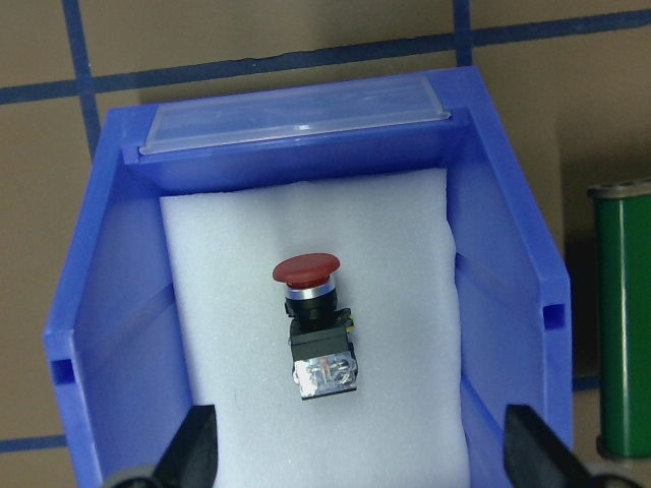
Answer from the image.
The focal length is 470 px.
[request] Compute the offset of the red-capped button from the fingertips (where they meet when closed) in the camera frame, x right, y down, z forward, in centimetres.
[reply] (-2.5, -4.4, 8.9)
